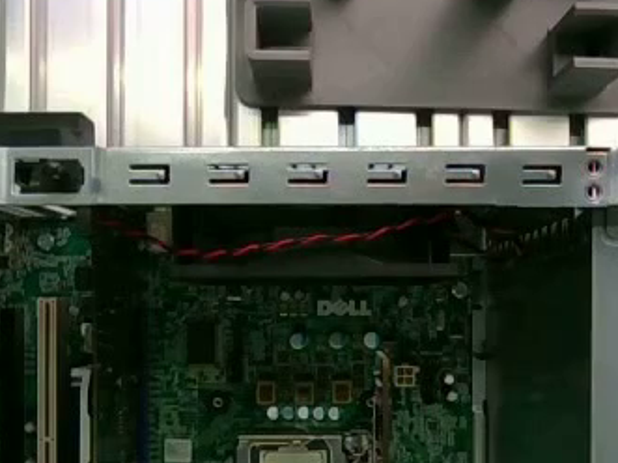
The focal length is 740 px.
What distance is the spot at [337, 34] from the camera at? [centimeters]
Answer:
38.5 cm
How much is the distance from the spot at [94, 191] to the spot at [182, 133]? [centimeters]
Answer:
18.1 cm
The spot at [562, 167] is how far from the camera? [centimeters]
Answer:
20.9 cm
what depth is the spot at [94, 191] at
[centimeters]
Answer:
21.0 cm
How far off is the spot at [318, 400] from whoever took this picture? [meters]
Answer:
0.354 m
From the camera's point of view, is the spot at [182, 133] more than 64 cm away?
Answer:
no
